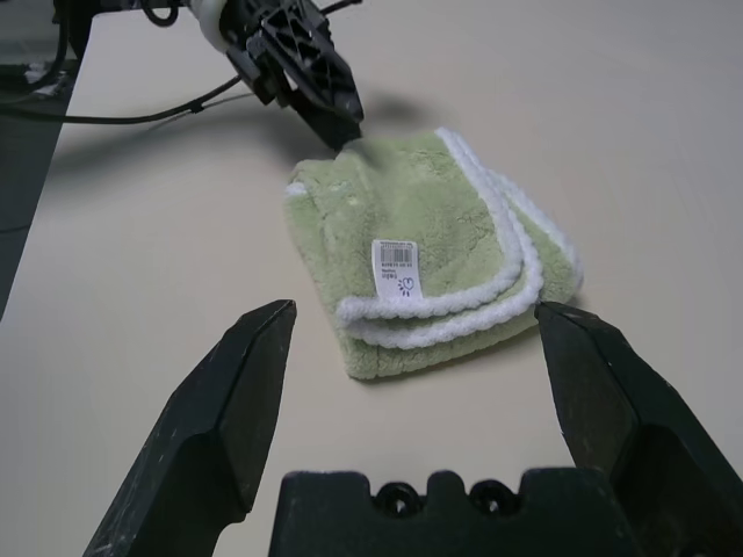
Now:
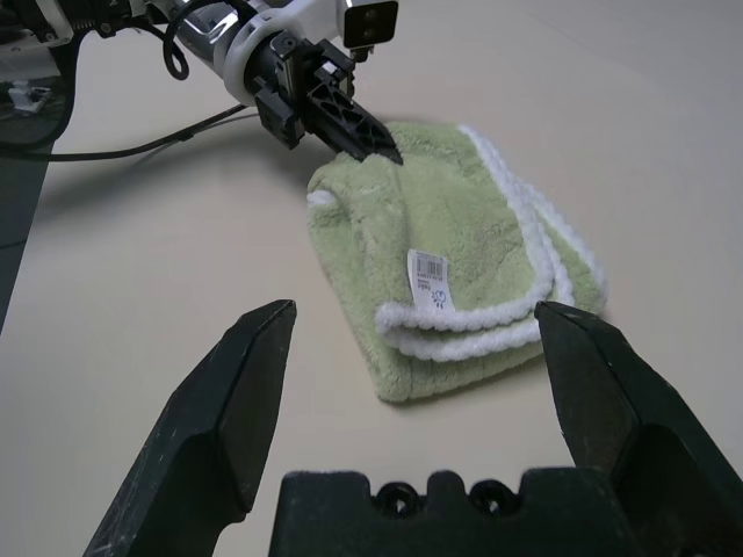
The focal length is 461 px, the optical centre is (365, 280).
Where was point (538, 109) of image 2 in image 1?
[526, 97]
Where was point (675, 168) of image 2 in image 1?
[659, 159]
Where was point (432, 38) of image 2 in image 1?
[425, 25]
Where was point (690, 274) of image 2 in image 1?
[664, 263]
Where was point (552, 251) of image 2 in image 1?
[522, 235]
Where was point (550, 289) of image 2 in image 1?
[519, 271]
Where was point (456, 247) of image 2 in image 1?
[429, 231]
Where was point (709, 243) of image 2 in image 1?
[687, 232]
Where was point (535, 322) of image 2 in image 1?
[503, 305]
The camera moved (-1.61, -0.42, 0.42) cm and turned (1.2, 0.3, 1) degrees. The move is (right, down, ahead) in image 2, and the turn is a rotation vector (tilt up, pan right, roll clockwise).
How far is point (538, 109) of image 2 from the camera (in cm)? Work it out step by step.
In image 1: (526, 97)
Lens distortion: small
Without the rotation = (526, 97) rotated by (-1.2, -0.3, -1) degrees = (519, 106)
Parallax in x = 519 - 538 = -19 px
Pixels from centre = 519 - 365 = 154 px
Depth = (focal length * move right - pixels from centre * move ahead) / parallax = (461 * (-1.61) - 154 * 0.42) / (-19) = (-742.21 - 64.68) / (-19) = -806.89 / (-19) = 42.5 cm
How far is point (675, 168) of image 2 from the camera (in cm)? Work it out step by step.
In image 1: (659, 159)
Lens distortion: small
Without the rotation = (659, 159) rotated by (-1.2, -0.3, -1) degrees = (652, 165)
Parallax in x = 652 - 675 = -23 px
Pixels from centre = 652 - 365 = 287 px
Depth = (focal length * move right - pixels from centre * move ahead) / parallax = (461 * (-1.61) - 287 * 0.42) / (-23) = (-742.21 - 120.54) / (-23) = -862.75 / (-23) = 37.5 cm
